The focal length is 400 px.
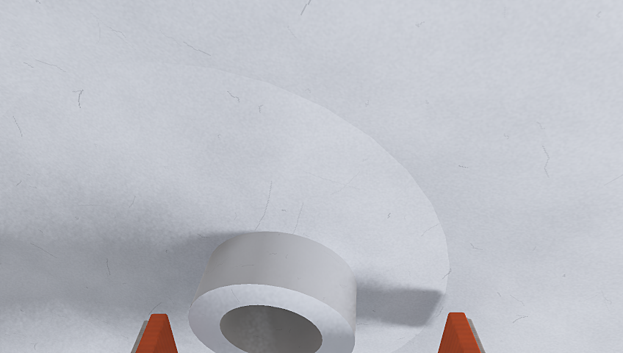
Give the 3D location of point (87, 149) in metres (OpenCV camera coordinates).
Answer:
(-0.061, -0.007, 0.108)

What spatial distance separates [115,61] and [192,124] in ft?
0.071

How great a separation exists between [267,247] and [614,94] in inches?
3.46

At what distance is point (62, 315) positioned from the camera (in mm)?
167

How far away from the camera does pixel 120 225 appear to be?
127 mm

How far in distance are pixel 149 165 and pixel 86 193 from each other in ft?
0.086

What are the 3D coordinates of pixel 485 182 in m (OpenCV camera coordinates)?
(0.041, 0.001, 0.094)

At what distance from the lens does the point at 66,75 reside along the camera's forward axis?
93 mm

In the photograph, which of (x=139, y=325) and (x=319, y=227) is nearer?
(x=319, y=227)

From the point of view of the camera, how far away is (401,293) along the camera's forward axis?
132 mm

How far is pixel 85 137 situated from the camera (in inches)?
4.13

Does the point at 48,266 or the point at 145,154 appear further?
the point at 48,266

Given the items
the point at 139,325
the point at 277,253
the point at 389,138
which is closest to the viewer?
the point at 389,138

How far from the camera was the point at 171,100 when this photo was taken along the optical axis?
0.310 ft

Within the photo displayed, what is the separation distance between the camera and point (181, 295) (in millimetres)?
149

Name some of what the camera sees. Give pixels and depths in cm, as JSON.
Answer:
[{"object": "plate", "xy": [320, 149], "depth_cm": 9.9}]

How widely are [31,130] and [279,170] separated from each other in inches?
2.64

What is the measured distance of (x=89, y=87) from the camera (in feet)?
0.311
